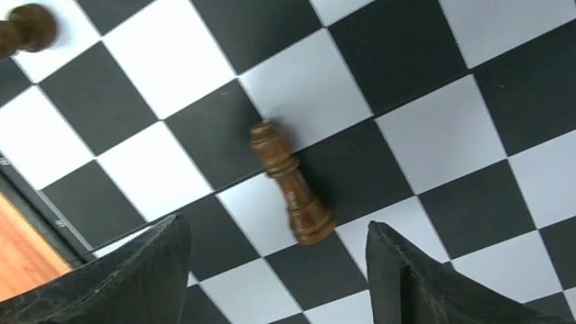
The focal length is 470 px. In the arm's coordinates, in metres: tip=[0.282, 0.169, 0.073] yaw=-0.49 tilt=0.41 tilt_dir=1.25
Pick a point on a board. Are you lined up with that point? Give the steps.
Board: pixel (515, 76)
Going straight down, the gripper lands at: (285, 185)
Gap right in the picture ≈ 0.077 m
Gap up in the picture ≈ 0.040 m
Picture right, in the arm's axes = (cos(yaw), sin(yaw)) = (cos(-0.49), sin(-0.49)) = (0.882, -0.471)
Picture up, in the arm's axes = (-sin(yaw), cos(yaw)) = (0.471, 0.882)
Move = gap right · picture right + gap up · picture up = 0.077 · (0.882, -0.471) + 0.040 · (0.471, 0.882) = (0.087, -0.001) m
Goal = tip + move = (0.282, 0.169) + (0.087, -0.001) = (0.369, 0.168) m
Distance to move = √(0.087² + (-0.001)²) = 0.087 m
Lined up (within 0.02 m)? 0.087 ≥ 0.02, so no
